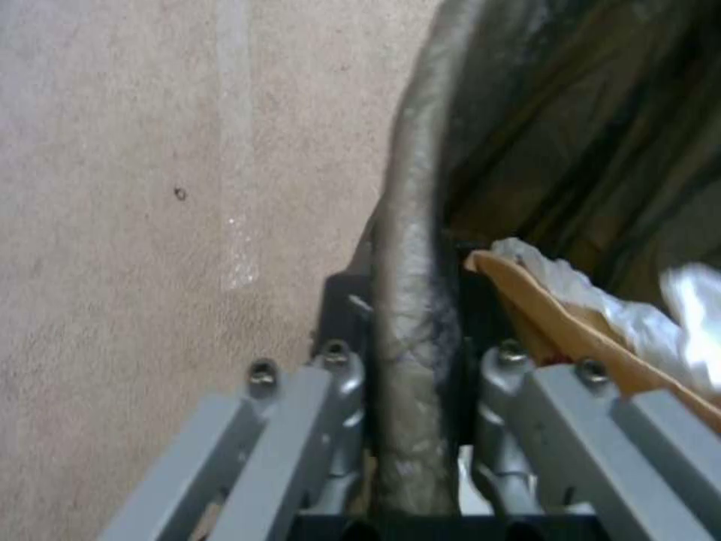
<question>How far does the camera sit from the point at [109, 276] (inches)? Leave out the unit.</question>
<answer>17.0</answer>
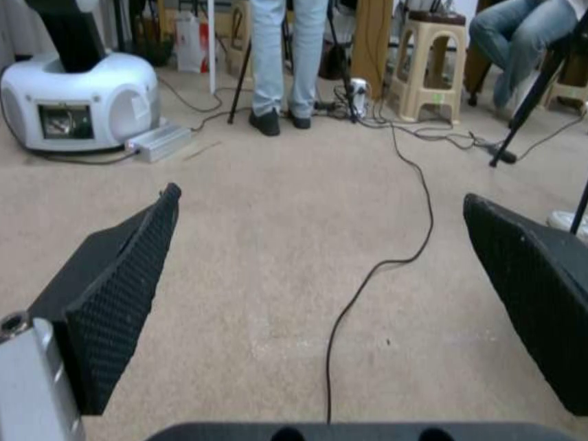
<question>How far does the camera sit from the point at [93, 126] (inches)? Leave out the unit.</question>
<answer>46.3</answer>
